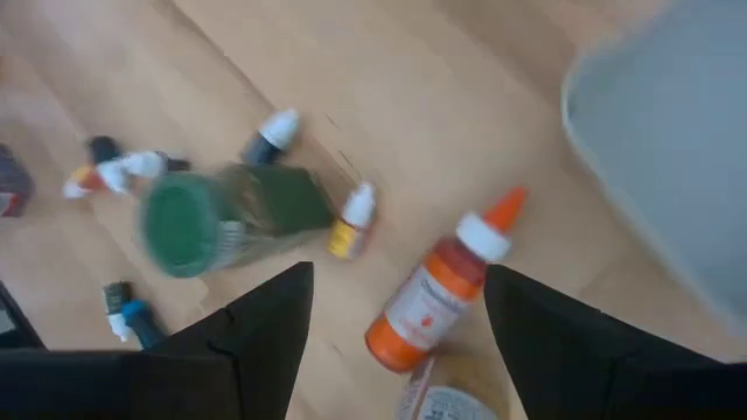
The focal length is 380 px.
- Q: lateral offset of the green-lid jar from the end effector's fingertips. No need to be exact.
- Left by 0.07 m.
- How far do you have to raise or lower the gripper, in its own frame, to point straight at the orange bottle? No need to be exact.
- Down by 0.05 m.
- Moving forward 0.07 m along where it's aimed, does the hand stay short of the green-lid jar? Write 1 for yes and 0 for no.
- 0
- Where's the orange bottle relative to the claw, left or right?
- Right.
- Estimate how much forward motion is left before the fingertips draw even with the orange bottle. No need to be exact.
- 0.07 m.
